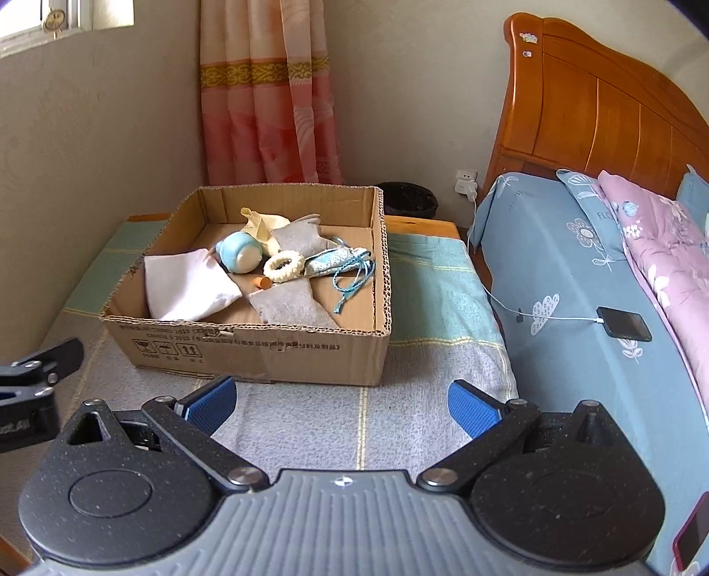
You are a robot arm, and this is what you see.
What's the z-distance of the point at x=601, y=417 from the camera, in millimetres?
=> 69 mm.
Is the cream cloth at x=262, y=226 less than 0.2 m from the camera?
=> Nope.
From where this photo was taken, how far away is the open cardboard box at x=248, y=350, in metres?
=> About 0.26 m from the camera.
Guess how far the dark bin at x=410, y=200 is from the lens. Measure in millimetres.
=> 1235 mm, roughly.
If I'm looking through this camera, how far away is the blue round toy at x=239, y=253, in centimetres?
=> Roughly 34 cm from the viewpoint.
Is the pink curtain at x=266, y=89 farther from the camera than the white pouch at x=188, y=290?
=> Yep.
